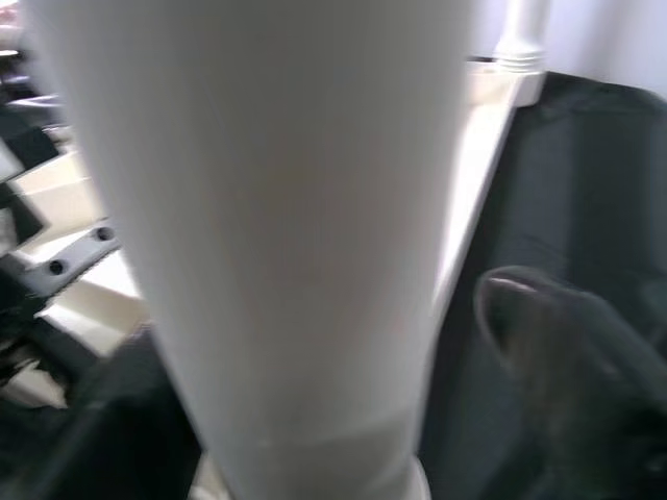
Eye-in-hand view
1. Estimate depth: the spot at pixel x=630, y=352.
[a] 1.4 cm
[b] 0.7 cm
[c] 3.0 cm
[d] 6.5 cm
[d] 6.5 cm
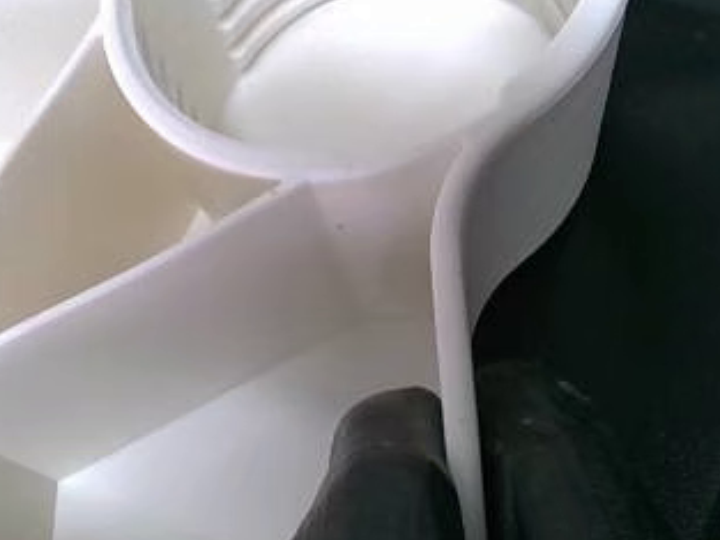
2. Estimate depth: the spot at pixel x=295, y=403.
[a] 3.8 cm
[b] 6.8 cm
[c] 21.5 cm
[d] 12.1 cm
[d] 12.1 cm
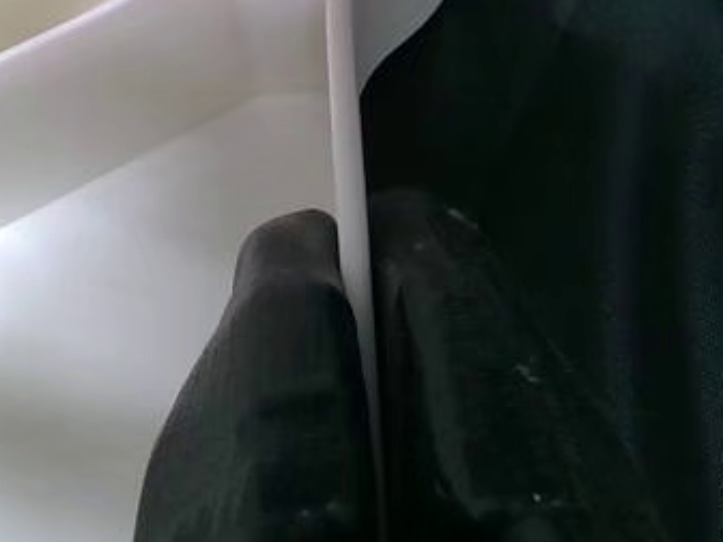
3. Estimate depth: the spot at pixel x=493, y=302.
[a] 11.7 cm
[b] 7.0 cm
[b] 7.0 cm
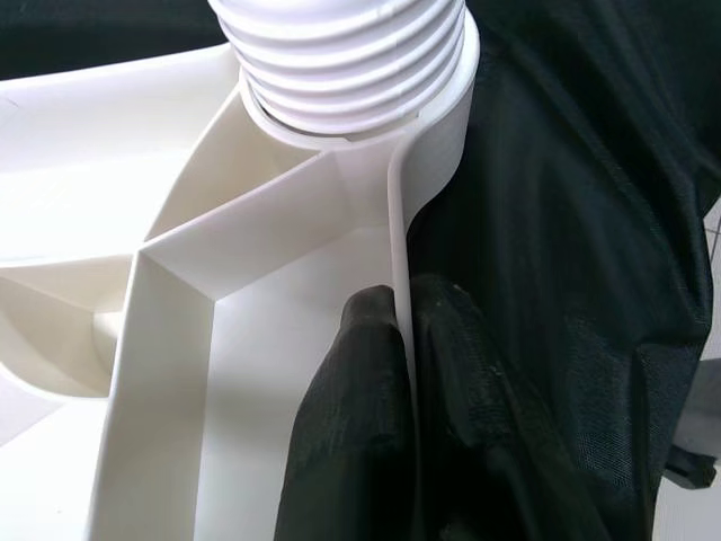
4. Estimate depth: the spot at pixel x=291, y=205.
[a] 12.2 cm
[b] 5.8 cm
[a] 12.2 cm
